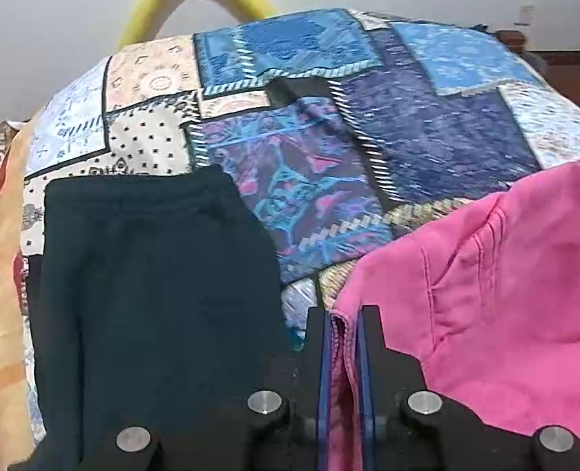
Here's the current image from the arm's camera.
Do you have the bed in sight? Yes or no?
yes
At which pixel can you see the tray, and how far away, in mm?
not in the image
